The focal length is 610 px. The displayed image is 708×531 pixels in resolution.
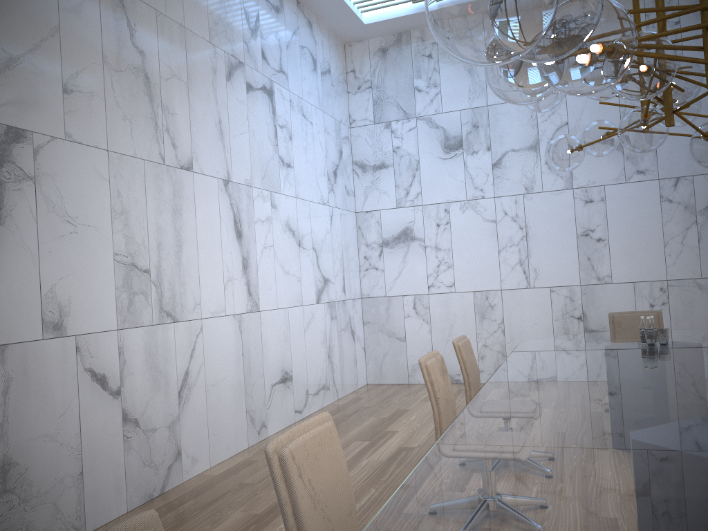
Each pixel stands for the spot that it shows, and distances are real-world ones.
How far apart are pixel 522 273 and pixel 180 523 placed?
18.4 ft

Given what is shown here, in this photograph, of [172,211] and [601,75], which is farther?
[172,211]

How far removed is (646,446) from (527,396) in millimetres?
997

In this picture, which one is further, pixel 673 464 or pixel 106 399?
pixel 106 399

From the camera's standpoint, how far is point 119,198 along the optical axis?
4348 mm

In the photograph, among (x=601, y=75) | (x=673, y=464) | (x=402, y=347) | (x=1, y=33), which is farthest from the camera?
(x=402, y=347)

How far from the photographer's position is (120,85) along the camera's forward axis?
4447 mm

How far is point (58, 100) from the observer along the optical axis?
3891 millimetres

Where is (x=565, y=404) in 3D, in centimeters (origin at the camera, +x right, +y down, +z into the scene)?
(98, 64, 284)

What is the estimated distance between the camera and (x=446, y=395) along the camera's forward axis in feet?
12.4

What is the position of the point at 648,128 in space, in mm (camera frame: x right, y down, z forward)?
(1713, -793, 3562)

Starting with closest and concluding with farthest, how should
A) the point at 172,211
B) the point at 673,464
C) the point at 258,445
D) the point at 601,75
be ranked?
the point at 601,75, the point at 673,464, the point at 172,211, the point at 258,445

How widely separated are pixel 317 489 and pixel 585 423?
3.82 feet

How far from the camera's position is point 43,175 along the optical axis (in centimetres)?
374

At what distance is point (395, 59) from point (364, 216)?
7.44 ft

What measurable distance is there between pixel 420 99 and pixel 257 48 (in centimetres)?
291

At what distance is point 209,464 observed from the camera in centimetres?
513

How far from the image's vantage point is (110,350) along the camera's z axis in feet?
13.7

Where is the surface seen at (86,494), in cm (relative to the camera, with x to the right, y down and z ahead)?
(-169, 144, 387)

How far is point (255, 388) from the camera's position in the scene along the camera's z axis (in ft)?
19.4

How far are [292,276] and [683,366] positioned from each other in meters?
4.16

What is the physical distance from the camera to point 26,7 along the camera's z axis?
3714mm

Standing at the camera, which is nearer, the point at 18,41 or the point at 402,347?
the point at 18,41
